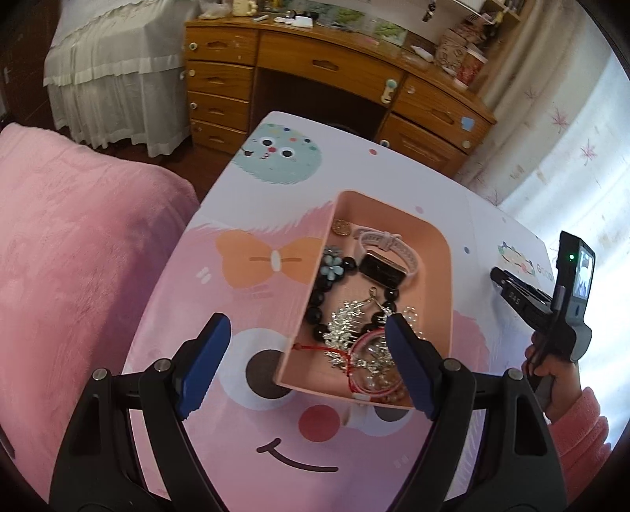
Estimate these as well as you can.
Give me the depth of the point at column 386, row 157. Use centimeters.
roughly 34.3 centimeters
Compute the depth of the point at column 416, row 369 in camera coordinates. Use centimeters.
roughly 7.8 centimeters
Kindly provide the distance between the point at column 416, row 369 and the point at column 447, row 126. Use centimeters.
roughly 84.3 centimeters
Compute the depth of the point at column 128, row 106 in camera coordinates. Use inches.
roughly 31.4 inches
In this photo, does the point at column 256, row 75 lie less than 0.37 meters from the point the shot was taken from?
no
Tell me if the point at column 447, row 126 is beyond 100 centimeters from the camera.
no
